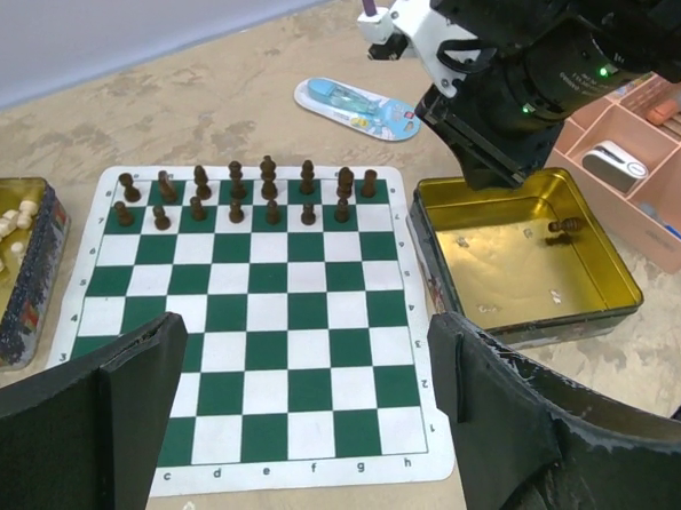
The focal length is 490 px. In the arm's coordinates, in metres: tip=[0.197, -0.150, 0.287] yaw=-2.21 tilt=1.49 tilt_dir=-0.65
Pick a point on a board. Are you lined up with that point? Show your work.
Board: at (306, 412)
Where the gripper would land if lowered straight down: (305, 498)
Offset right in the picture ≈ -0.002 m
Offset up in the picture ≈ 0.065 m
Picture right, in the arm's axes = (cos(yaw), sin(yaw)) = (cos(-2.21), sin(-2.21)) = (-0.597, -0.803)
Picture up, in the arm's axes = (-sin(yaw), cos(yaw)) = (0.803, -0.597)
Move = offset right * picture right + offset up * picture up = -0.002 * (-0.597, -0.803) + 0.065 * (0.803, -0.597) = (0.053, -0.037) m
Goal = tip + move = (0.197, -0.150) + (0.053, -0.037) = (0.250, -0.187) m
Distance to move = sqrt(0.053^2 + (-0.037)^2) = 0.065 m
Lined up (within 0.02 m)? 0.065 >= 0.02, so no
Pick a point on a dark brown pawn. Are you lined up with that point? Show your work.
Dark brown pawn: at (161, 221)
Where the gripper would land if lowered straight down: (305, 498)
Offset right in the picture ≈ -0.154 m
Offset up in the picture ≈ 0.248 m
Picture right, in the arm's axes = (cos(yaw), sin(yaw)) = (cos(-2.21), sin(-2.21)) = (-0.597, -0.803)
Picture up, in the arm's axes = (-sin(yaw), cos(yaw)) = (0.803, -0.597)
Move = offset right * picture right + offset up * picture up = -0.154 * (-0.597, -0.803) + 0.248 * (0.803, -0.597) = (0.291, -0.024) m
Goal = tip + move = (0.197, -0.150) + (0.291, -0.024) = (0.488, -0.174) m
Distance to move = sqrt(0.291^2 + (-0.024)^2) = 0.292 m
Lined up (within 0.02 m)? 0.292 >= 0.02, so no
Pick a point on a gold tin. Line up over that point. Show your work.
Gold tin: at (539, 281)
Where the gripper would land if lowered straight down: (305, 498)
Offset right in the picture ≈ 0.228 m
Offset up in the picture ≈ 0.198 m
Picture right, in the arm's axes = (cos(yaw), sin(yaw)) = (cos(-2.21), sin(-2.21)) = (-0.597, -0.803)
Picture up, in the arm's axes = (-sin(yaw), cos(yaw)) = (0.803, -0.597)
Move = offset right * picture right + offset up * picture up = 0.228 * (-0.597, -0.803) + 0.198 * (0.803, -0.597) = (0.023, -0.301) m
Goal = tip + move = (0.197, -0.150) + (0.023, -0.301) = (0.220, -0.451) m
Distance to move = sqrt(0.023^2 + (-0.301)^2) = 0.302 m
Lined up to begin with (within 0.02 m)? 0.302 >= 0.02, so no
